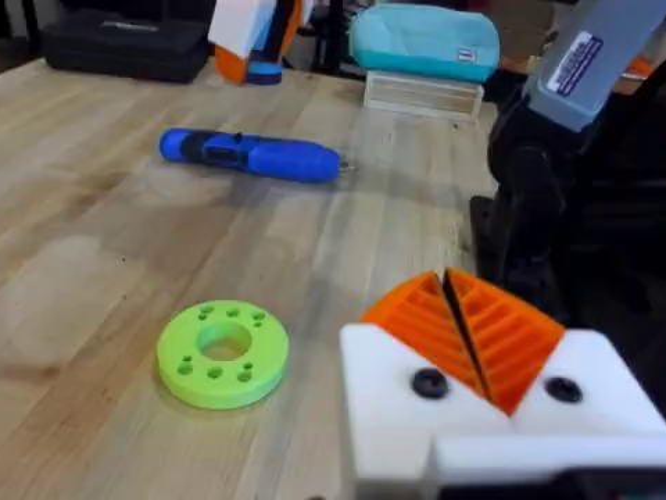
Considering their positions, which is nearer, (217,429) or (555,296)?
(217,429)

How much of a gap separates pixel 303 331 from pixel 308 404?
69 mm

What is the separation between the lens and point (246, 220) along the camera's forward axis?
0.51 meters

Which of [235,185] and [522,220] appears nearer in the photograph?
[522,220]

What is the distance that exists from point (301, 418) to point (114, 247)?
0.24m

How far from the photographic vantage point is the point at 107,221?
476 mm

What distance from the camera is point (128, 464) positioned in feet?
0.93

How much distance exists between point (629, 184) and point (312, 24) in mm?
1204

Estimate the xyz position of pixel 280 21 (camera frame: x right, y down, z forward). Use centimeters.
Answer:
(-4.5, -19.9, 44.2)

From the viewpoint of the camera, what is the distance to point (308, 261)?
1.519 feet

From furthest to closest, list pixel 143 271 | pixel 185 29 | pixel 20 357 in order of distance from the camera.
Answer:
pixel 185 29, pixel 143 271, pixel 20 357

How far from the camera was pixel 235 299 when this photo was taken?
40.9cm

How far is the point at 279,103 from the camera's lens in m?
0.79

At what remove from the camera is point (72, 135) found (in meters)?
0.62

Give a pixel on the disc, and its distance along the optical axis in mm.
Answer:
(222, 353), 354 mm

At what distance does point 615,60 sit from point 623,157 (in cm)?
102.3

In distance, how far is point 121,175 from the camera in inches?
21.68

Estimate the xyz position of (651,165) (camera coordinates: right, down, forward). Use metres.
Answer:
(0.791, -0.208, 1.274)
